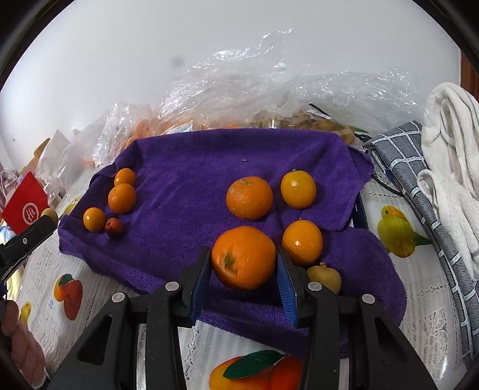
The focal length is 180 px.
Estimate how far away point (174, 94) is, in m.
0.277
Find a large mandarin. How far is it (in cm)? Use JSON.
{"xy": [243, 257], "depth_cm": 9.5}
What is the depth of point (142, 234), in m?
0.171
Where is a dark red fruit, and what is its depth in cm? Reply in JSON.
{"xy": [114, 227], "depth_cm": 16.4}
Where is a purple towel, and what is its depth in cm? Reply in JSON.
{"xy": [192, 168], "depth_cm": 23.9}
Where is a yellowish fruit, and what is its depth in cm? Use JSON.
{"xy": [325, 277], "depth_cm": 10.0}
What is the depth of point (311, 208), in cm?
15.9
